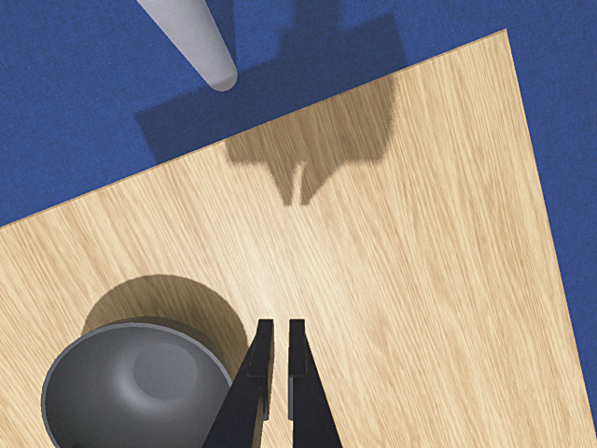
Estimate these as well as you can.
A string stretched from the surface at <155, 343> to the bowl at <135, 386> would measure 4.6 centimetres.
The estimated depth of the bowl at <135, 386> from the camera is 25.2 centimetres.
The surface at <476, 34> is at a depth of 80.5 centimetres.
The depth of the surface at <586, 342> is 99.1 centimetres.
Between the surface at <213, 6> and the surface at <520, 318>, the more distant from the lens is the surface at <213, 6>.
From the look of it, the surface at <131, 193> is 22.8 centimetres from the camera.
